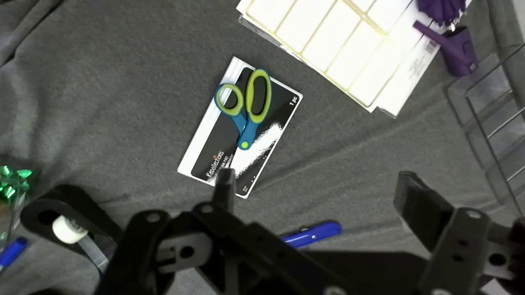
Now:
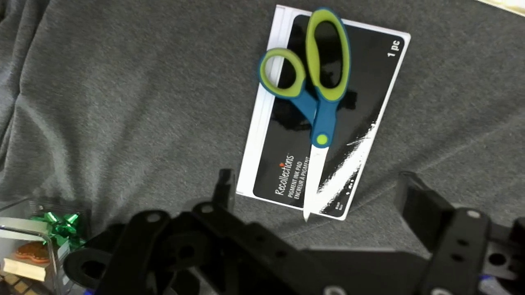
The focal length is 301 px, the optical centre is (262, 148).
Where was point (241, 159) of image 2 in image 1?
[186, 148]
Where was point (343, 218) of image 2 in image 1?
[245, 197]
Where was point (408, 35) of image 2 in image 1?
[301, 95]
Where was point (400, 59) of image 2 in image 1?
[296, 107]
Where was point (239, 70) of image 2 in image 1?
[199, 88]
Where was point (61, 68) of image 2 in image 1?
[52, 49]
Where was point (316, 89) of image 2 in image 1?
[247, 113]
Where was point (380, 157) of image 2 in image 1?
[273, 161]
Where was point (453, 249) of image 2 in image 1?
on the gripper
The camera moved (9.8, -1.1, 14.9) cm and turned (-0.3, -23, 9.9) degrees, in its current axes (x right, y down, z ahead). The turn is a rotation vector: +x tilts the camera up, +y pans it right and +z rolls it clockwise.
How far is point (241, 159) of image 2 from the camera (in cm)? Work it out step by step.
Same point in image 1: (186, 148)
Lens distortion: small
Corrected for the turn = (186, 148) rotated by (0.3, 23, -9.9) degrees = (309, 149)
Parallax in x = 309 - 241 = 68 px
Pixels from centre = 309 - 262 = 47 px
Depth = (focal length * move right - pixels from centre * move ahead) / parallax = (301 * 9.8 - 47 * 14.9) / 68 = (2949.8 - 700.3) / 68 = 2249.5 / 68 = 33.1 cm
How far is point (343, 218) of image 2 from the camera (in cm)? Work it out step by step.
Same point in image 1: (245, 197)
Lens distortion: small
Corrected for the turn = (245, 197) rotated by (0.3, 23, -9.9) degrees = (379, 190)
Parallax in x = 379 - 343 = 36 px
Pixels from centre = 379 - 262 = 117 px
Depth = (focal length * move right - pixels from centre * move ahead) / parallax = (301 * 9.8 - 117 * 14.9) / 36 = (2949.8 - 1743.3) / 36 = 1206.5 / 36 = 33.5 cm
